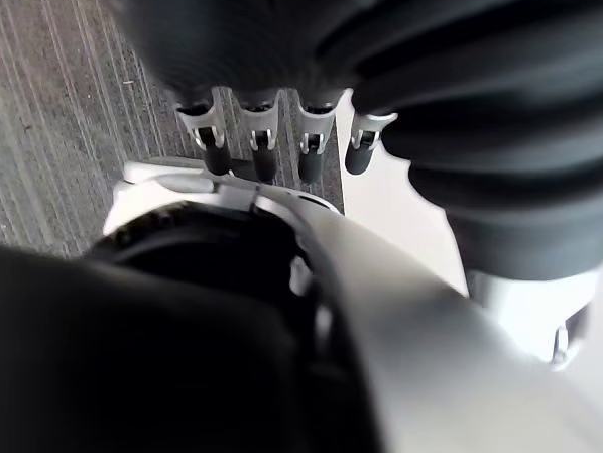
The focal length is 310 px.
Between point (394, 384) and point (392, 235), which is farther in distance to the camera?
point (392, 235)

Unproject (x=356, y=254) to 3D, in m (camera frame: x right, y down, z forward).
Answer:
(0.016, 0.008, 0.092)

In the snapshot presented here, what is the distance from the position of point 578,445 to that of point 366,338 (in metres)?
0.039

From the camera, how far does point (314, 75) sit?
0.255 ft

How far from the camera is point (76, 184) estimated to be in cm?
59.0

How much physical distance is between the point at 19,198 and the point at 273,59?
70.3 centimetres

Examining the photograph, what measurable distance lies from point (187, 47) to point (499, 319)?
0.086 metres

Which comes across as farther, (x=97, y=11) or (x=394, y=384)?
(x=97, y=11)

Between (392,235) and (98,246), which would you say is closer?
(98,246)

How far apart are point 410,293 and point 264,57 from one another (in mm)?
62

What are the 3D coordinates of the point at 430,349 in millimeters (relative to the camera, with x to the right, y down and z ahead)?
(26, 25, 62)

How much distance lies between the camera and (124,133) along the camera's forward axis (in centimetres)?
59.3

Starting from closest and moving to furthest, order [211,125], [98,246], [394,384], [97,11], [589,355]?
[394,384], [98,246], [211,125], [589,355], [97,11]

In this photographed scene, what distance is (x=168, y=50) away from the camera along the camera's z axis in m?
0.069

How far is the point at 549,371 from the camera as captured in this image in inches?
2.43

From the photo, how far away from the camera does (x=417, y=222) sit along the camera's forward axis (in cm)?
49.9

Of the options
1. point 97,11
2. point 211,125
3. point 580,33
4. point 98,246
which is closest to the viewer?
point 580,33

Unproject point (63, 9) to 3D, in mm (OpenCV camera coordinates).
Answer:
(-385, -349, 540)

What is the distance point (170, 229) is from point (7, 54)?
2.114ft

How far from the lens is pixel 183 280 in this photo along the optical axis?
0.304 ft

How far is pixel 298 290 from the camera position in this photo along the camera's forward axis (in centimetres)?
8.4

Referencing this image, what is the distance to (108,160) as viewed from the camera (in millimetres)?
595

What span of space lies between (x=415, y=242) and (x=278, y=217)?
43.3 centimetres
